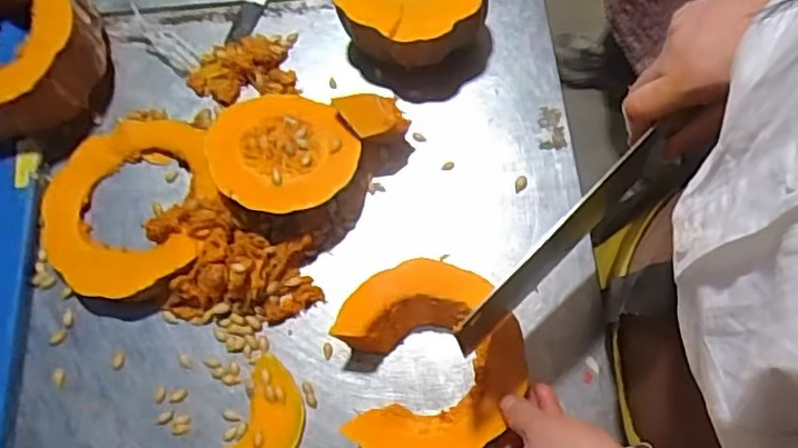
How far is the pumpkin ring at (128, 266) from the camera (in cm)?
49.7
